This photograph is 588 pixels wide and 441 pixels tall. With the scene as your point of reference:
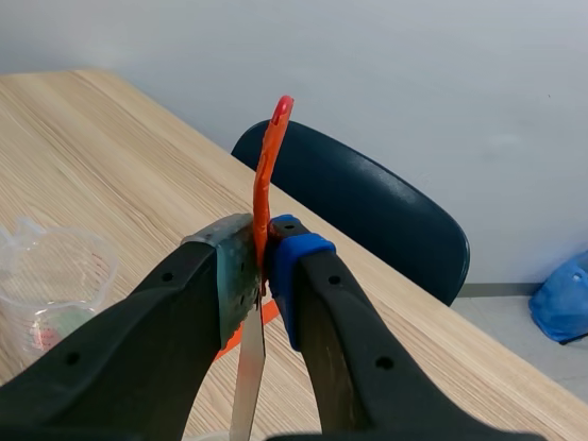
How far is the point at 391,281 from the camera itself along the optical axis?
0.568m

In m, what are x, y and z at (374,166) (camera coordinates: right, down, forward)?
(0.129, -0.087, 0.664)

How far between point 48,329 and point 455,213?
1.276 meters

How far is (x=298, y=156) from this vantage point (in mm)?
699

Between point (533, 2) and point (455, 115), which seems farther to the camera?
point (455, 115)

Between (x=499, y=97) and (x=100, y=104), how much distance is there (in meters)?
0.988

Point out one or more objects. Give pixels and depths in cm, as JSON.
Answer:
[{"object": "chair", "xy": [371, 206], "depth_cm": 64.9}]

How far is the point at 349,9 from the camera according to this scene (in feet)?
2.897

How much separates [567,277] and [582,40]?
1.006 metres

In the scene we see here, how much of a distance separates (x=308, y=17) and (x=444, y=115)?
47.2cm

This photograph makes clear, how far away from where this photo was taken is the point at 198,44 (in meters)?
0.865

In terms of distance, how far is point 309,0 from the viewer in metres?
0.856

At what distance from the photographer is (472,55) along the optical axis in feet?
3.332

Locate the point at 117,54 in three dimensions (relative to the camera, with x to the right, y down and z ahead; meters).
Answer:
(-0.358, -0.337, 0.843)

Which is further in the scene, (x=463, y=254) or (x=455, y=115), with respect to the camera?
(x=455, y=115)

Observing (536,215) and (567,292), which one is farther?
(567,292)

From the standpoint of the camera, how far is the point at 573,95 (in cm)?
115.9

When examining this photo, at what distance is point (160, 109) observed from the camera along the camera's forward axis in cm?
78.2
